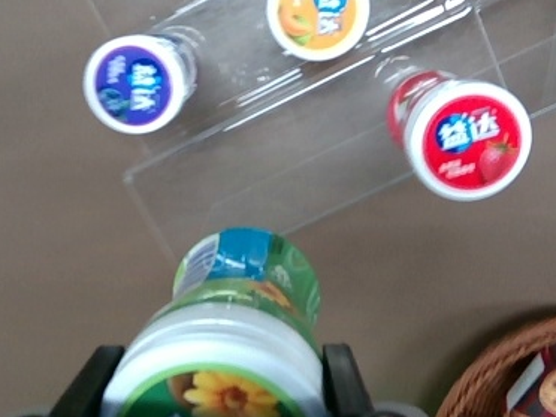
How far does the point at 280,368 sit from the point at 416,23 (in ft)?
1.32

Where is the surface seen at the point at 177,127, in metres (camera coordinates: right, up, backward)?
(-0.088, 0.070, -0.495)

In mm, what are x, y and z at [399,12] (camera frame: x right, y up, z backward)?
(99, 160, -463)

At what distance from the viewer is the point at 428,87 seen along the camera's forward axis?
0.956ft

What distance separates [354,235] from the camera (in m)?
0.53

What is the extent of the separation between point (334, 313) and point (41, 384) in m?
0.30

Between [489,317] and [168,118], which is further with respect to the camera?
[489,317]

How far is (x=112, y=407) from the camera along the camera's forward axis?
12.8 centimetres

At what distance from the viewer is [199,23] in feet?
1.53

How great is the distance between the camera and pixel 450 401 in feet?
1.71

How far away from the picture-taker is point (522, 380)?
19.98 inches

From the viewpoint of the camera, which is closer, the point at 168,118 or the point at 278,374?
the point at 278,374

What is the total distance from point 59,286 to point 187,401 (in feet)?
1.50

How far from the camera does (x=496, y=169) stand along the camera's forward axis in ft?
0.88

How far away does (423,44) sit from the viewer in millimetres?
334

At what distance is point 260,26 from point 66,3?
0.16 metres

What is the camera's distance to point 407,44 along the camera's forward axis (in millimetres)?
334

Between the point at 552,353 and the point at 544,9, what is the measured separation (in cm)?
28.4

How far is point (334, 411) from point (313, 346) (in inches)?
0.88

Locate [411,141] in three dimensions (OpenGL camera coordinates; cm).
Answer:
(6.2, 3.1, -26.6)

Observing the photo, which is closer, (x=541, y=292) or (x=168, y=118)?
(x=168, y=118)

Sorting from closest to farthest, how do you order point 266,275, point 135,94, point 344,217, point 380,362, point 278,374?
1. point 278,374
2. point 266,275
3. point 135,94
4. point 344,217
5. point 380,362

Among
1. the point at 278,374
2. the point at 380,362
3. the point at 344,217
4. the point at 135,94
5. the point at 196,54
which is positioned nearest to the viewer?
the point at 278,374
